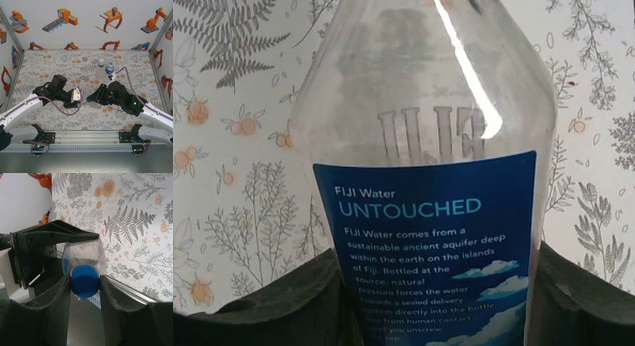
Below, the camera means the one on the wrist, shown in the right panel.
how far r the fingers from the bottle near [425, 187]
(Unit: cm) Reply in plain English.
The bottle near [425, 187] lies roughly 7.8 centimetres from the fingertips.
